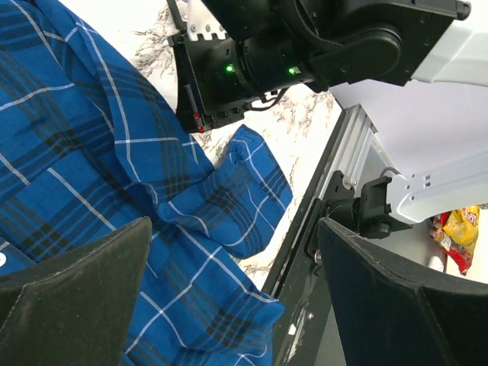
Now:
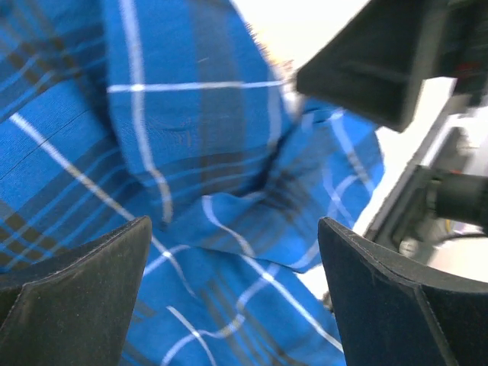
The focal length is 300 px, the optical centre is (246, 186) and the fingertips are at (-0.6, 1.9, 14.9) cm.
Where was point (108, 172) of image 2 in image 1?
[100, 198]
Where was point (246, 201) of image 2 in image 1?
[197, 201]
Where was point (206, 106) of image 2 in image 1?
[163, 150]
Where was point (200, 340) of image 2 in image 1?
[163, 315]
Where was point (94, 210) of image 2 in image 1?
[91, 222]
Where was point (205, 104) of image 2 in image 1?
[163, 149]
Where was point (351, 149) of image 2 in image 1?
[262, 179]
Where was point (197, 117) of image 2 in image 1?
[160, 156]
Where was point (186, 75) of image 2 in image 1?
[151, 134]
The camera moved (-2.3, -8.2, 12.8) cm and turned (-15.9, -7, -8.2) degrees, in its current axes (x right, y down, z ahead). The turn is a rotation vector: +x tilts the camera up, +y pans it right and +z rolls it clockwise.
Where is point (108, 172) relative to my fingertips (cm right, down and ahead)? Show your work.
Same point in image 1: (100, 198)
Lens distortion: small
Corrected for the turn = (100, 198) rotated by (15.9, 7, 8.2) degrees = (144, 97)
Parallax in y = 97 - 172 = -75 px
Pixels from centre = 97 - 186 = -89 px
Depth = (focal length · move down - pixels from centre · move ahead) / parallax = (300 · (-8.2) - (-89) · 12.8) / (-75) = (-2460 - (-1139.2)) / (-75) = -1320.8 / (-75) = 17.6 cm
Right of the camera = (x - centre x) · depth / focal length = (108 - 246) · 17.6 / 300 = -8.1 cm
Down from the camera = (y - centre y) · depth / focal length = (172 - 186) · 17.6 / 300 = -0.8 cm
From the fingertips = (right, down, depth) - fingertips = (-8.1, -0.8, 17.6) - (-0.6, 1.9, 14.9) = (-7.5, -2.7, 2.7) cm
Between the fingers? no
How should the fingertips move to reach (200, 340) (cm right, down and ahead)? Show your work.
Same point in image 1: (163, 315)
Lens distortion: small
Corrected for the turn = (163, 315) rotated by (15.9, 7, 8.2) degrees = (196, 214)
Parallax in y = 214 - 340 = -126 px
Pixels from centre = 214 - 186 = 28 px
Depth = (focal length · move down - pixels from centre · move ahead) / parallax = (300 · (-8.2) - 28 · 12.8) / (-126) = (-2460 - 358.4) / (-126) = -2818.4 / (-126) = 22.4 cm
Right of the camera = (x - centre x) · depth / focal length = (200 - 246) · 22.4 / 300 = -3.4 cm
Down from the camera = (y - centre y) · depth / focal length = (340 - 186) · 22.4 / 300 = 11.5 cm
From the fingertips = (right, down, depth) - fingertips = (-3.4, 11.5, 22.4) - (-0.6, 1.9, 14.9) = (-2.8, 9.6, 7.5) cm
Between the fingers? no
